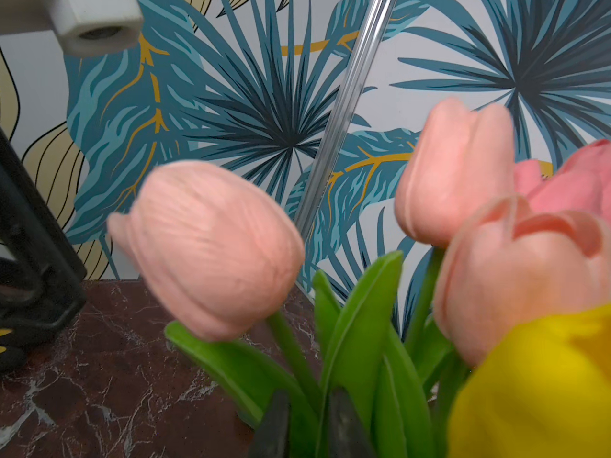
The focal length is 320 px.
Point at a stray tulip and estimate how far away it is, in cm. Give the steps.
Position in the image: (180, 241)
Edge pixels: (147, 177), (275, 311)
Size in pixels = √((275 − 147)² + (311 − 177)²) = 185 px
Physical size ≈ 4.8 cm
Depth = focal length × physical size ÷ size in pixels = 320 × 4.8 ÷ 185 = 8.3 cm
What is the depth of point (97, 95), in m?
0.45
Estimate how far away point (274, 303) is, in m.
0.09
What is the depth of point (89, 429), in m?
0.30
